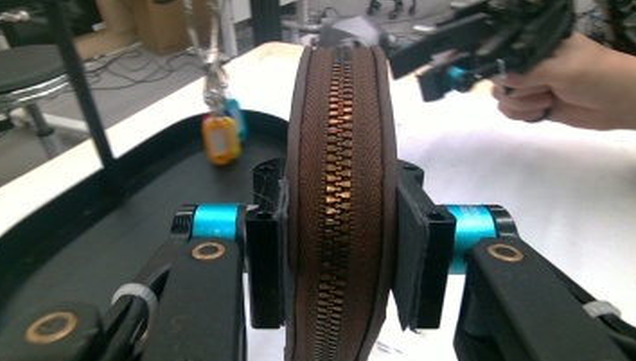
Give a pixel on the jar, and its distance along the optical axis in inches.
I'd need a view that shows the jar, and this one doesn't.
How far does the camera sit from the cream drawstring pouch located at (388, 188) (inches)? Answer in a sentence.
There isn't a cream drawstring pouch in this view.
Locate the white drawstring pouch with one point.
I don't see the white drawstring pouch anywhere in the frame.
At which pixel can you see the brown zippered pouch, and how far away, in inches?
(338, 205), 3.4 in
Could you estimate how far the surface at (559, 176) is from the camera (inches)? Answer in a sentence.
From the lens, the surface at (559, 176) is about 14.6 in away.
